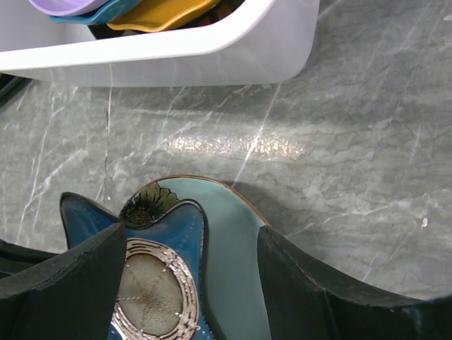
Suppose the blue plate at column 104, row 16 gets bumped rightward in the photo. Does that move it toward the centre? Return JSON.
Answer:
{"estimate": "yes"}
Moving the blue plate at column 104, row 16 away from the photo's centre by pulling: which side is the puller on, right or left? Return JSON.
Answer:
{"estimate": "left"}
